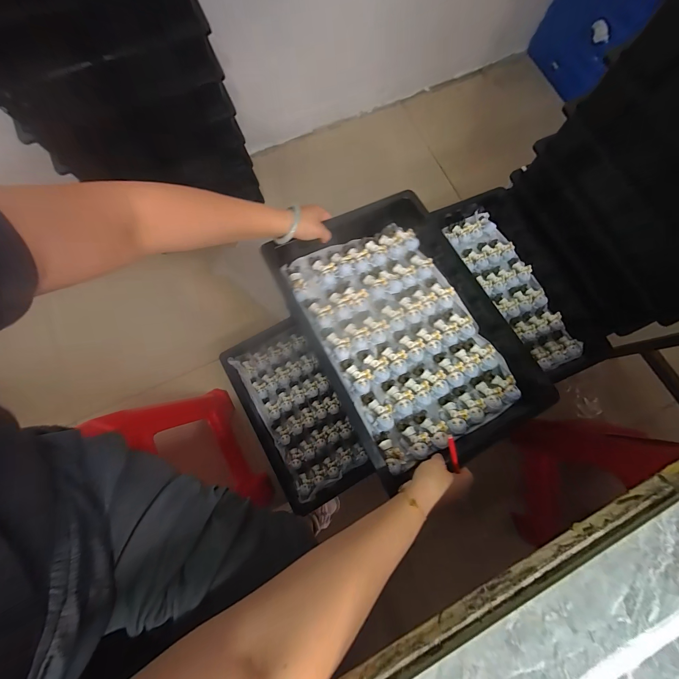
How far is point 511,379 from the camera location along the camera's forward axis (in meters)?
0.49

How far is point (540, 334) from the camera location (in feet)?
2.10

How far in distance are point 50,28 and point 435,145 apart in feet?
3.78

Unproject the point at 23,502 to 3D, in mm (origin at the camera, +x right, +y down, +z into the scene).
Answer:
(-204, 105, 188)

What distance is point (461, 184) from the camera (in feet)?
3.86

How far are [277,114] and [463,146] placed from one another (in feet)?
2.42

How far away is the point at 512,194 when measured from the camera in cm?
71.1

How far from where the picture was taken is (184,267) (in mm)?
1024

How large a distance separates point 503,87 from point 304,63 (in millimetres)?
930

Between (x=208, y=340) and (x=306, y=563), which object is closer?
(x=306, y=563)

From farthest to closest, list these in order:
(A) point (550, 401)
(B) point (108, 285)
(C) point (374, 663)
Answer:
(B) point (108, 285), (A) point (550, 401), (C) point (374, 663)

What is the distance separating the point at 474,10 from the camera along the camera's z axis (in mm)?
1089

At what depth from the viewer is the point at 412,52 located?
1093mm

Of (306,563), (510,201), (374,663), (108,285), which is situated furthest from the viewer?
(108,285)

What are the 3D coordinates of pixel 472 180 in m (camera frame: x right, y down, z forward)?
(0.534, -0.637, 1.168)

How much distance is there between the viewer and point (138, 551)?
0.35 metres

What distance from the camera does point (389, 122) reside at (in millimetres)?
1193

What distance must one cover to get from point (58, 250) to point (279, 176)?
3.685 feet

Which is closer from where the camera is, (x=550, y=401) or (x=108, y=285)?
(x=550, y=401)

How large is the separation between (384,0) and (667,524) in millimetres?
1334

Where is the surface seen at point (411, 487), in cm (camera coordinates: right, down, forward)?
(8.4, 17.4, 34.2)

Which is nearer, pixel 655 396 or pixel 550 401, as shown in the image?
pixel 550 401

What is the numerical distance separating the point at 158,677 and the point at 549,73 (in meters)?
1.98
